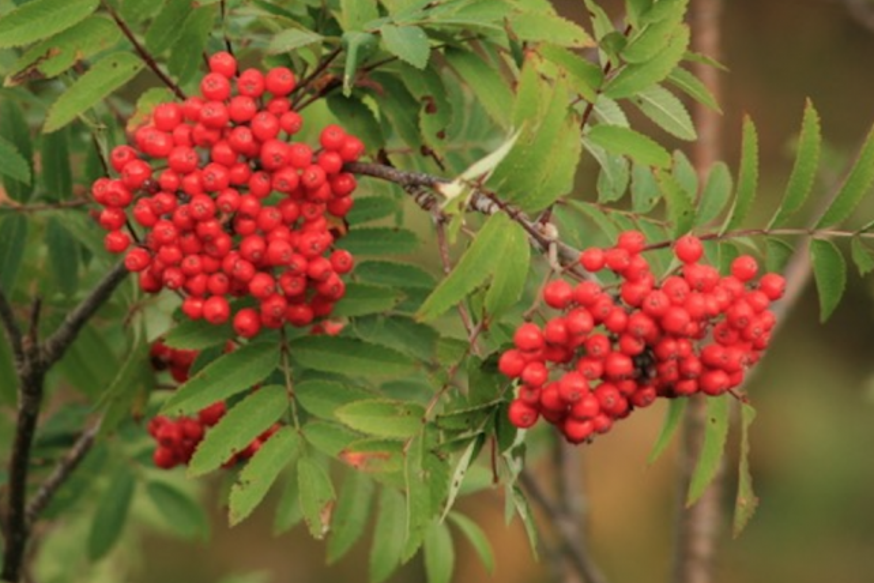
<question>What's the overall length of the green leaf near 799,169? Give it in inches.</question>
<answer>About 1.5 inches.</answer>
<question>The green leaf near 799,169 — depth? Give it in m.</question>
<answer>About 0.861 meters.</answer>
